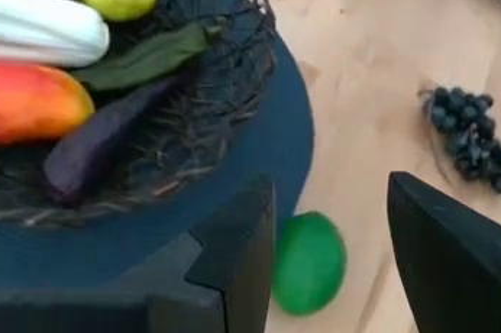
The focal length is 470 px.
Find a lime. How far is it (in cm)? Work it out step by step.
Position in the image: (309, 268)
Endpoints: (309, 213), (309, 313)
Span in the image = 313 − 213 = 100 px
Physical span ≈ 7.6 cm
Distance = focal length × physical span / span in the image = 470 × 7.6 / 100 = 35.7 cm
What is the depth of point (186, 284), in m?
0.059
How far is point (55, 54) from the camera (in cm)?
36.8
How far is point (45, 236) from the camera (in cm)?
36.0
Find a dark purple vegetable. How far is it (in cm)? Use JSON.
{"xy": [81, 158], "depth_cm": 32.8}
